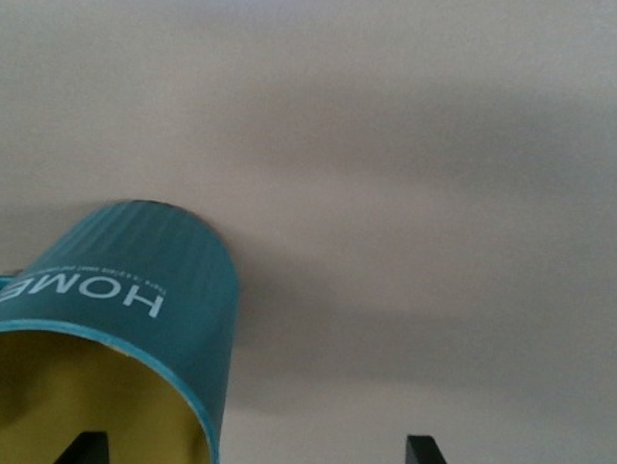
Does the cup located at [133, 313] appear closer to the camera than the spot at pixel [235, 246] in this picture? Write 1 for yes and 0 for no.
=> 1
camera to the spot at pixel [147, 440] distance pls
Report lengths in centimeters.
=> Somewhere near 18.7 cm.
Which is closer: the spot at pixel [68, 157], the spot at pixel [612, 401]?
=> The spot at pixel [68, 157] sits closer.
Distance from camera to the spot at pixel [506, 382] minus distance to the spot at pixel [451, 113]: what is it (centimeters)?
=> 4.6 cm more distance.
